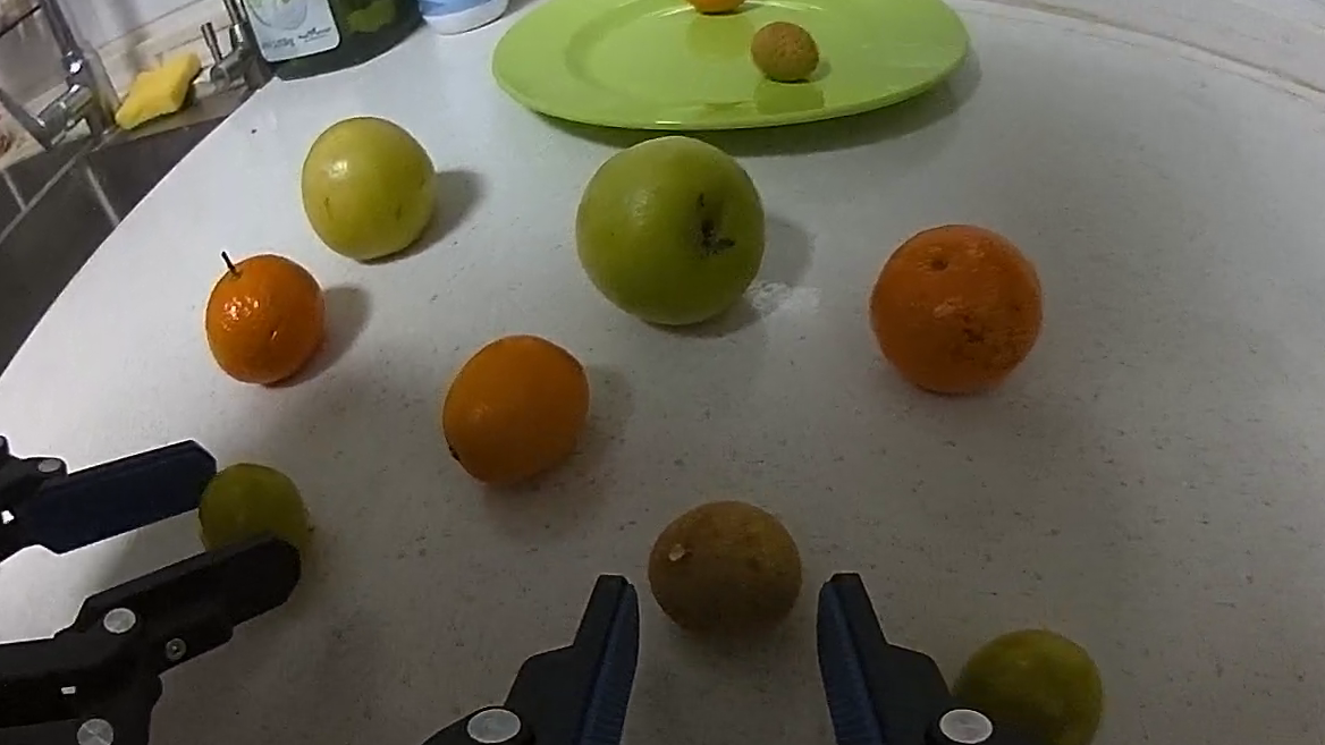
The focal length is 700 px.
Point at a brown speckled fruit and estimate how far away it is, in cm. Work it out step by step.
Location: (726, 565)
Opposite edges: (649, 568), (801, 568)
Apparent size = 801 - 649 = 152 px
Real size ≈ 2.8 cm
Distance = focal length × real size / apparent size = 700 × 2.8 / 152 = 12.9 cm
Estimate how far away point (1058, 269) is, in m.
0.200
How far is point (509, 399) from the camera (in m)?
0.145
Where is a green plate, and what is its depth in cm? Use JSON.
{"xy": [613, 52], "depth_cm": 30.6}
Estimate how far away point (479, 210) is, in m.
0.236
